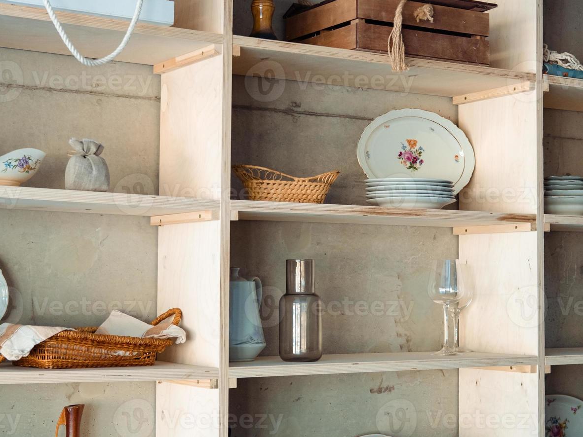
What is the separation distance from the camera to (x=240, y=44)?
1915 millimetres

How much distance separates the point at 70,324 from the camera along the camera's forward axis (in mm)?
1995

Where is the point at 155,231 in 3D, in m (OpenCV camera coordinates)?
(-0.37, 0.03, 2.12)

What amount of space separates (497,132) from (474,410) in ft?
2.86

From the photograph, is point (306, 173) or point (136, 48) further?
point (306, 173)

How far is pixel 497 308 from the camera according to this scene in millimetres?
2343

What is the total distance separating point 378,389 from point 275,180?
2.62 ft

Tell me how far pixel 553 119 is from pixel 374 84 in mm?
747

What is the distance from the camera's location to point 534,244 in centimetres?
223

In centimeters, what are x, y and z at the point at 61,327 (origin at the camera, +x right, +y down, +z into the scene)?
(-54, 26, 181)

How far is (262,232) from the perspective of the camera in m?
2.24

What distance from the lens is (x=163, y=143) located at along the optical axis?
2.12m

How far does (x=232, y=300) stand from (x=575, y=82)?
124 cm

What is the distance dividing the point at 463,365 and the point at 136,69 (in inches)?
47.7

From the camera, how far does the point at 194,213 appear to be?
192 centimetres

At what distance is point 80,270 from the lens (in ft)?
6.65

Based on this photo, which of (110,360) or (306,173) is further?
(306,173)

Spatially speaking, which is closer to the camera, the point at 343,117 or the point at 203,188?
the point at 203,188

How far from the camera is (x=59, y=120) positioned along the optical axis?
203 centimetres

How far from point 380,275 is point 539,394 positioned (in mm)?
576

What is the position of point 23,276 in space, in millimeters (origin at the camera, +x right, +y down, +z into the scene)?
(-681, 147, 1961)
